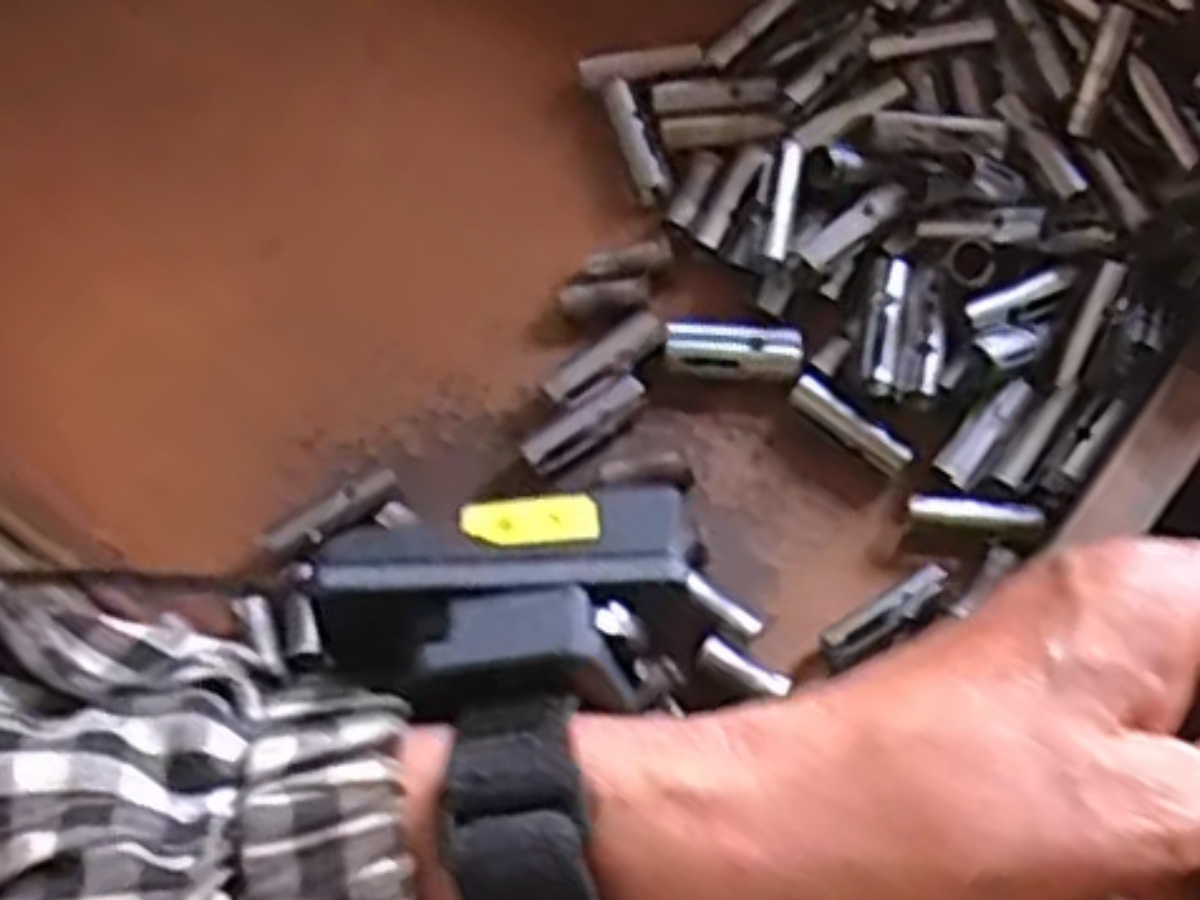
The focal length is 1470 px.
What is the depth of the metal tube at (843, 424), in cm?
40.6
